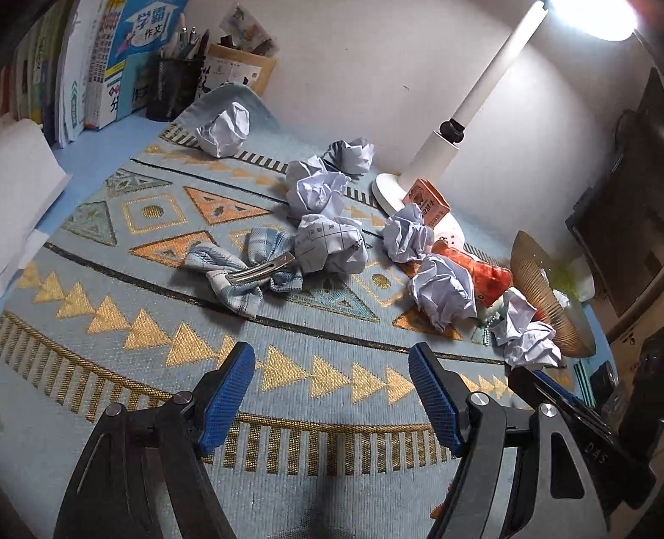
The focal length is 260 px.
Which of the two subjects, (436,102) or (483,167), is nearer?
(436,102)

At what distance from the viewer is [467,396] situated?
0.073 meters

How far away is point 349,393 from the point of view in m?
0.142

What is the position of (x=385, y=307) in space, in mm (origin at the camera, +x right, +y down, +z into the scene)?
(43, 31, 204)

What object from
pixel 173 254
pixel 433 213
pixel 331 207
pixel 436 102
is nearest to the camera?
pixel 173 254

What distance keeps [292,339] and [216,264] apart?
0.065 metres

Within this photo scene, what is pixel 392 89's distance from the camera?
0.314 metres

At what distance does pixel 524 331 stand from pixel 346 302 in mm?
205

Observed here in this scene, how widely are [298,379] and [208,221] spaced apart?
0.135 metres

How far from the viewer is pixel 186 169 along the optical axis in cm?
21.4

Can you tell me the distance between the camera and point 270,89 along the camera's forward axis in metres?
0.309

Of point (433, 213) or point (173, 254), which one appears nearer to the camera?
point (173, 254)

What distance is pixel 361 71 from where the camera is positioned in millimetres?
296

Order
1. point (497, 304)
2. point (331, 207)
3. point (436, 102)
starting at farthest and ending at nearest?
1. point (436, 102)
2. point (497, 304)
3. point (331, 207)

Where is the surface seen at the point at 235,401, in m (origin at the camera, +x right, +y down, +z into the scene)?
(-0.037, 0.050, 0.085)

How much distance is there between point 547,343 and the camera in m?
0.194

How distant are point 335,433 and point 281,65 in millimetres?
424

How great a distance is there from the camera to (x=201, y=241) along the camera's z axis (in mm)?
168

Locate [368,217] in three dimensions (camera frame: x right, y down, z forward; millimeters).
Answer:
(42, -60, 291)

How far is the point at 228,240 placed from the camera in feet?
0.592

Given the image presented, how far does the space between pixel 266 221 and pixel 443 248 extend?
6.21 inches

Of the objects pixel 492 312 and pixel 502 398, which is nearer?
pixel 502 398

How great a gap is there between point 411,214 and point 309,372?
0.183 m
